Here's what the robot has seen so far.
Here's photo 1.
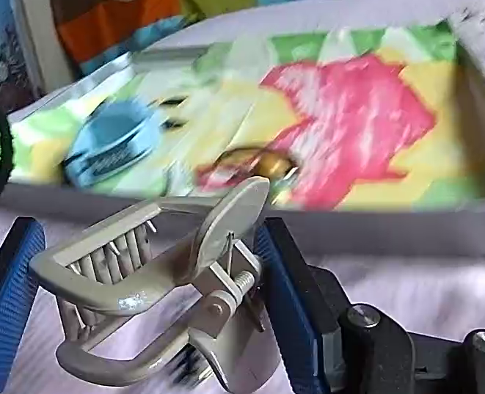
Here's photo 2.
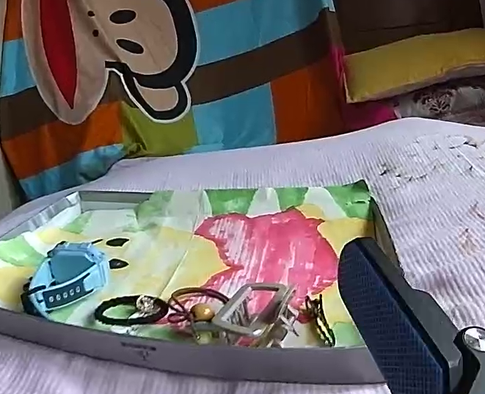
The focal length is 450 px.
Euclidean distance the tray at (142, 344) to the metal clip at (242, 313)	73 millimeters
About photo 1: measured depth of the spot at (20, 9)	1198 millimeters
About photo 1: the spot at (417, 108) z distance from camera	321 millimeters
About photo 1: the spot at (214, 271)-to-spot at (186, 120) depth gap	266 millimeters
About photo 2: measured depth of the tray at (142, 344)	267 millimeters
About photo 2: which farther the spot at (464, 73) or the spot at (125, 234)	the spot at (464, 73)
